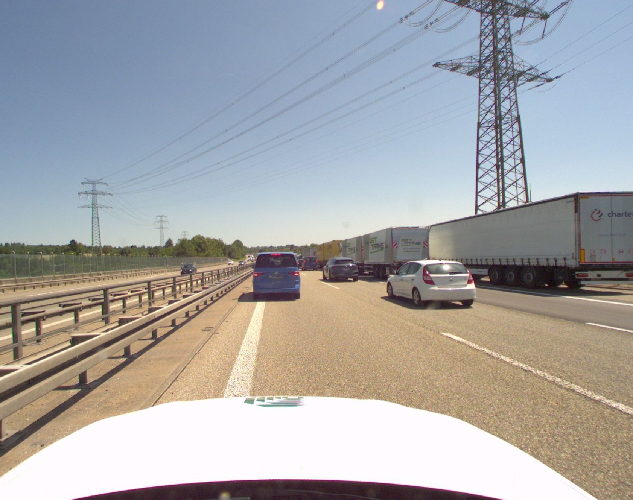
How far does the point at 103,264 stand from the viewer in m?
47.8

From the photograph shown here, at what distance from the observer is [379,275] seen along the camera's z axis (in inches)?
1150

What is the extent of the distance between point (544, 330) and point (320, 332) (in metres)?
4.58

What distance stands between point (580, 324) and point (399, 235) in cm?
1719

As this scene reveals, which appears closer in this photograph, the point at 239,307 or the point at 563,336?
the point at 563,336

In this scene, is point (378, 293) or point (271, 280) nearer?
point (271, 280)

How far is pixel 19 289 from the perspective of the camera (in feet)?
99.9

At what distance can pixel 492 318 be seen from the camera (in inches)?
385

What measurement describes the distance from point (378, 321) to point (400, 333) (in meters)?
1.50

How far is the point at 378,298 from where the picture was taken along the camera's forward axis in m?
14.5

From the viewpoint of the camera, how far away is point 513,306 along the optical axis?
39.1 ft

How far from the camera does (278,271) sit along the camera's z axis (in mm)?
13774

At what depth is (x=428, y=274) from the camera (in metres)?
11.9

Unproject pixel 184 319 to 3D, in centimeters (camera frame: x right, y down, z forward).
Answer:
(-336, 174, 884)

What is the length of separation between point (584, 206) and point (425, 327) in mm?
11139

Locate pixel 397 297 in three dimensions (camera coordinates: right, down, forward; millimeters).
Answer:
(3091, 1878, 15074)

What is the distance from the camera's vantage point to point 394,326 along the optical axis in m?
8.48

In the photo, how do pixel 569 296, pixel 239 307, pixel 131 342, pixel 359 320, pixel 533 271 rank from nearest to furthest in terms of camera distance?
pixel 131 342 < pixel 359 320 < pixel 239 307 < pixel 569 296 < pixel 533 271

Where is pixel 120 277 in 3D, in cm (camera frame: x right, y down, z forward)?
(-2954, 398, 5110)

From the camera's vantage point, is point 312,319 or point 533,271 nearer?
point 312,319

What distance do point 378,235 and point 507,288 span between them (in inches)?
444

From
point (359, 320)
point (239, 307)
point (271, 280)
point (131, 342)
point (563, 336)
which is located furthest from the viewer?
point (271, 280)

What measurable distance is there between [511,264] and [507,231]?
1.69 m
